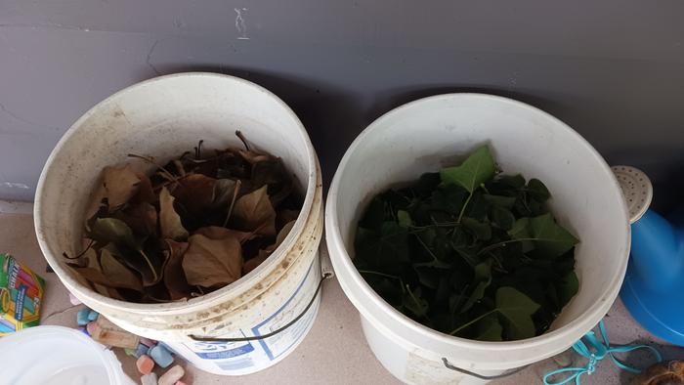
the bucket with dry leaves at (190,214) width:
29.6 centimeters
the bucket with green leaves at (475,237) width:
30.9 centimeters
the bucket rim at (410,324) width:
28.3 centimeters
